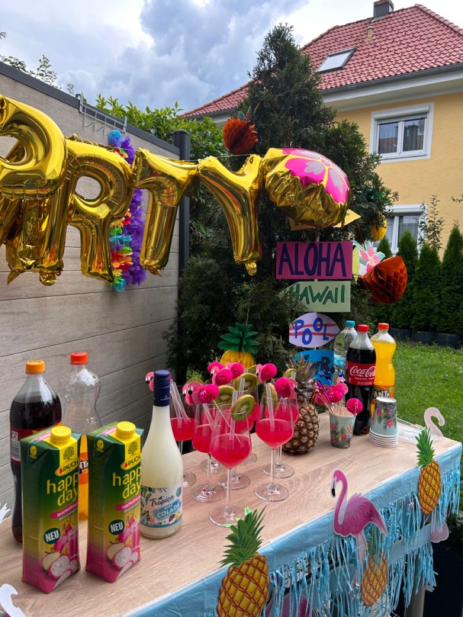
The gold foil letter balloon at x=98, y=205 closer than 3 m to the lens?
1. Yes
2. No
1
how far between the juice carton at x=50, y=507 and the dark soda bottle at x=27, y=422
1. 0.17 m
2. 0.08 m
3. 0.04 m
1
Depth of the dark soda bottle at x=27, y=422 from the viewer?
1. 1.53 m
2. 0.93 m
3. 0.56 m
2
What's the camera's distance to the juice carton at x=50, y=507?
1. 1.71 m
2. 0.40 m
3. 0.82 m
3
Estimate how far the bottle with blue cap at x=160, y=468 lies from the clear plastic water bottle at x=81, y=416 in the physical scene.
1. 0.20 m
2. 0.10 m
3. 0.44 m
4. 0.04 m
1
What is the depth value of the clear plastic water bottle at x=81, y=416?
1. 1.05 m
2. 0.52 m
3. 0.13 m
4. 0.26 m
1
